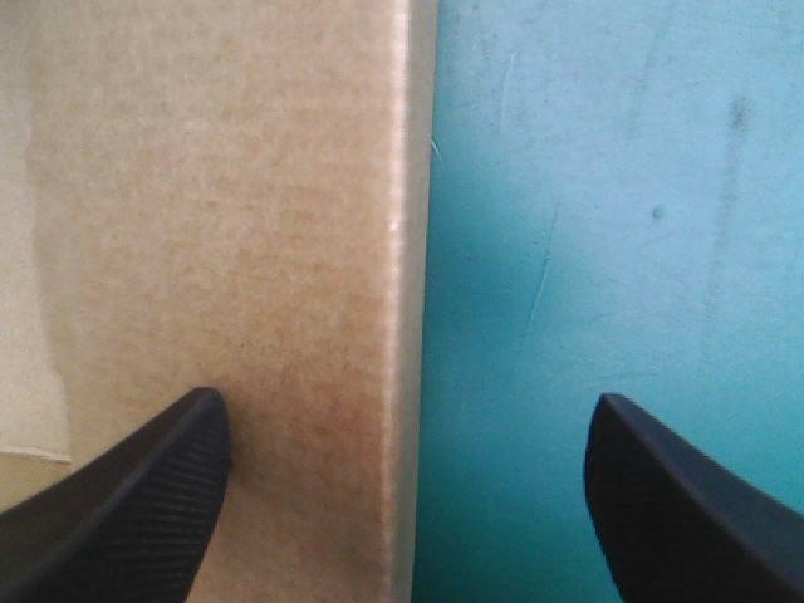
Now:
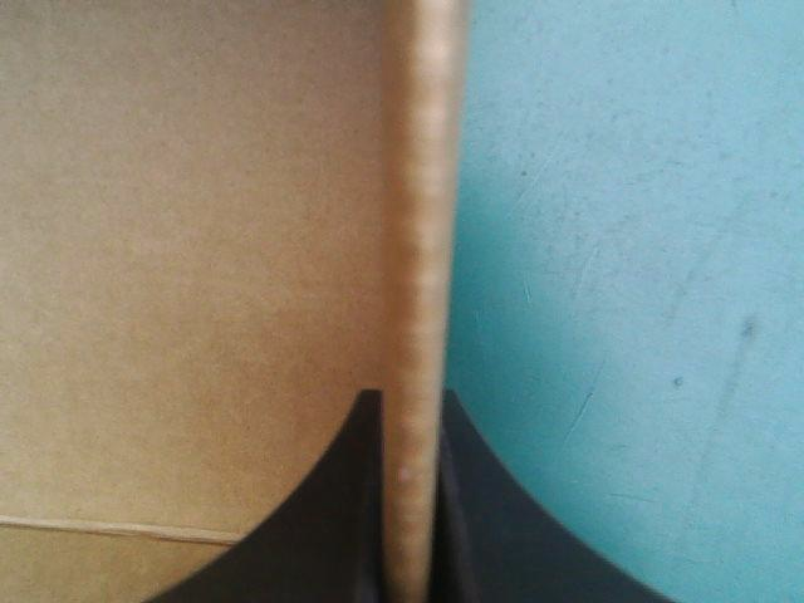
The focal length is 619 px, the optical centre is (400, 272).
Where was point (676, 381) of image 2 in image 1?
[655, 212]
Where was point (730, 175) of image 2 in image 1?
out of view
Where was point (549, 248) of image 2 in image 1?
[448, 71]
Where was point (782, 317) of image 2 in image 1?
[779, 87]
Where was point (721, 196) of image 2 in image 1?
out of view
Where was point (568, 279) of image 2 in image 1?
[484, 110]
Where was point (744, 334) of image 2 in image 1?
[733, 126]
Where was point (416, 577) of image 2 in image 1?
moved
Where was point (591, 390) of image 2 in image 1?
[546, 254]
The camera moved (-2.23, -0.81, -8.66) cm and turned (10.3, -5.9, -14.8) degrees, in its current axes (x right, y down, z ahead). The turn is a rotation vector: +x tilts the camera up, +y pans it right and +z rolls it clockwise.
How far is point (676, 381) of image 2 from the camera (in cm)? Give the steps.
Same point in image 1: (655, 212)
Lens distortion: small
With the camera's turn undone = (655, 212) rotated by (-10.3, 5.9, 14.8) degrees = (728, 402)
Parallax in x = 728 - 676 = 52 px
Pixels from centre = 728 - 400 = 328 px
Depth = (focal length * move right - pixels from centre * move ahead) / parallax = (619 * (-2.23) - 328 * (-8.66)) / 52 = (-1380.37 - (-2840.48)) / 52 = 1460.11 / 52 = 28.1 cm
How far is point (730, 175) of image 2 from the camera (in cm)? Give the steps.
Same point in image 1: out of view, so can't triangulate
Depth by eye: about 27.7 cm
